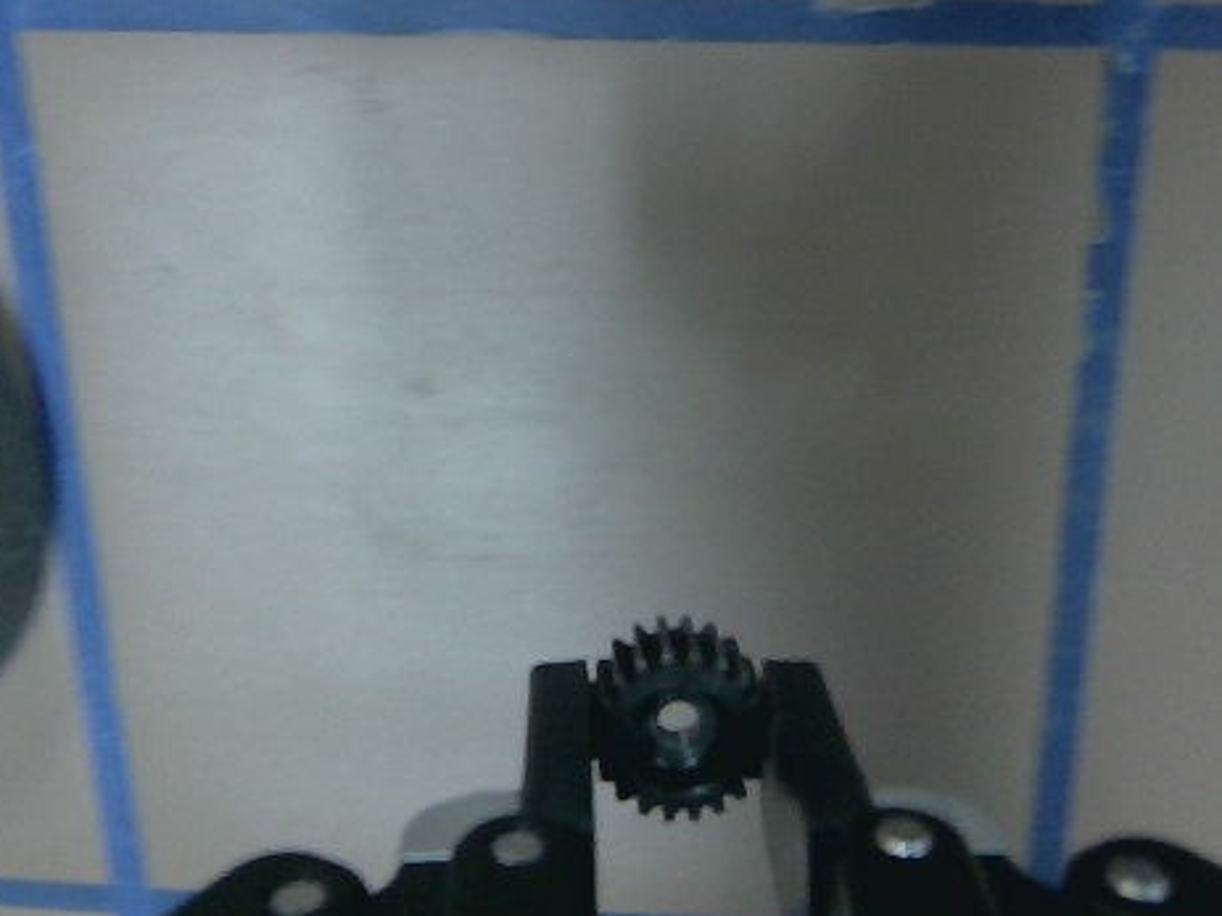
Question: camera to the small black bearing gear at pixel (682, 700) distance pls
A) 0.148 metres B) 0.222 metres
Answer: A)

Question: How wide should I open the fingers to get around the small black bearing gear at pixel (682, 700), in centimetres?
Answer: 2.0 centimetres

